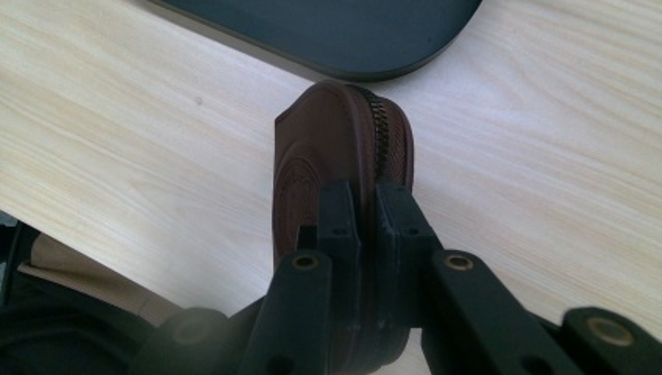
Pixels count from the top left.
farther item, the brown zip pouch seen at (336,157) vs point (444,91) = point (444,91)
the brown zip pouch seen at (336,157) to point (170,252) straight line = 19 centimeters
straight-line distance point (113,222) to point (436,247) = 27 centimeters
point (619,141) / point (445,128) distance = 11 centimeters
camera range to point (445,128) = 23 centimeters
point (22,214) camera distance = 27 centimeters
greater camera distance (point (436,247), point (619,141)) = point (619,141)
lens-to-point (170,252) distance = 26 centimeters
